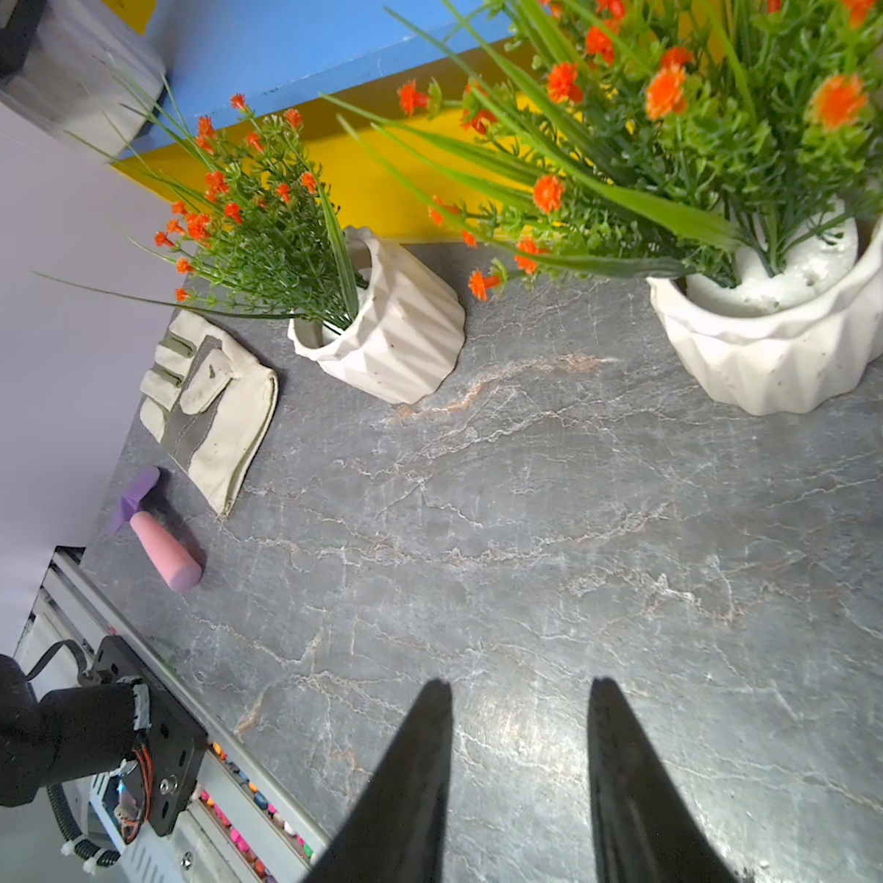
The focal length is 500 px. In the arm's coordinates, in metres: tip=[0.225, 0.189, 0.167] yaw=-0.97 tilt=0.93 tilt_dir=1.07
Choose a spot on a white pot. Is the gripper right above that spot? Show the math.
White pot: at (400, 344)
Going straight down, the gripper lands at: (694, 657)
Error right in the picture ≈ -0.145 m
Error up in the picture ≈ 0.159 m
Picture right, in the arm's axes = (cos(yaw), sin(yaw)) = (cos(-0.97), sin(-0.97)) = (0.565, -0.825)
Picture up, in the arm's axes = (-sin(yaw), cos(yaw)) = (0.825, 0.565)
Move = error right × picture right + error up × picture up = -0.145 × (0.565, -0.825) + 0.159 × (0.825, 0.565) = (0.049, 0.209) m
Target = tip + move = (0.225, 0.189) + (0.049, 0.209) = (0.274, 0.398) m
Length of the move = √(0.049² + 0.209²) = 0.215 m
Lined up (within 0.02 m)? 0.215 ≥ 0.02, so no
